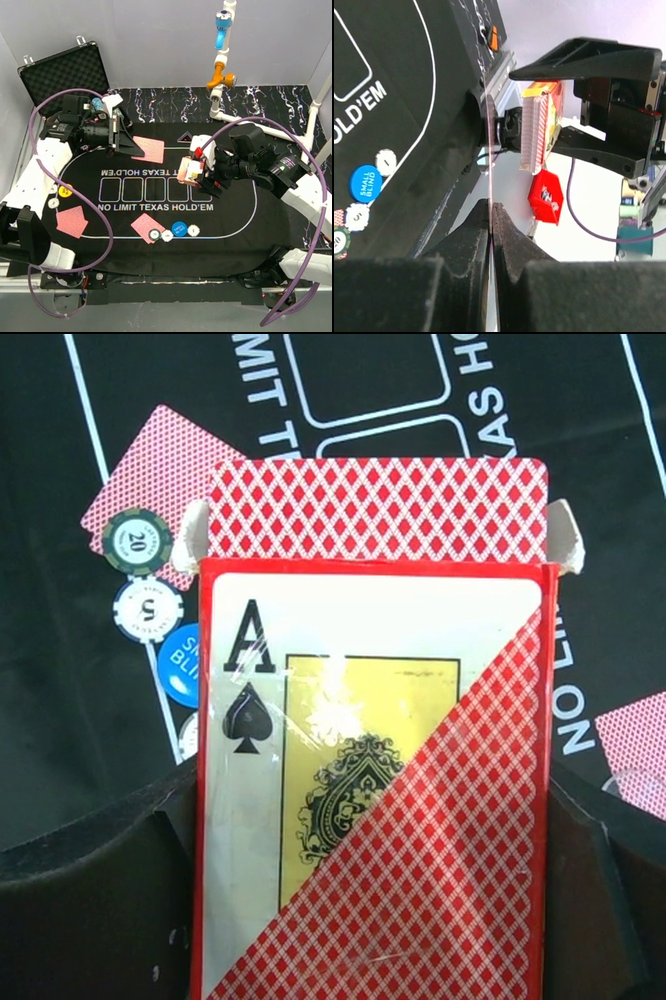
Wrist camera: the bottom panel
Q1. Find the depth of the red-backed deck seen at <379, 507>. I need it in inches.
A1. ~4.3 in

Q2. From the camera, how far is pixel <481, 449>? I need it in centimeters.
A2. ~37.6 cm

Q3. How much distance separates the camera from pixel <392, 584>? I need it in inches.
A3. ~4.2 in

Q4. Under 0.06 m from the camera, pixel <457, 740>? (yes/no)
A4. No

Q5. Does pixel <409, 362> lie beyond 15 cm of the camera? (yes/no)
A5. Yes

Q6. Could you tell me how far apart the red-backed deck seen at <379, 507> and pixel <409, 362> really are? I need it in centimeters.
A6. ~31.6 cm

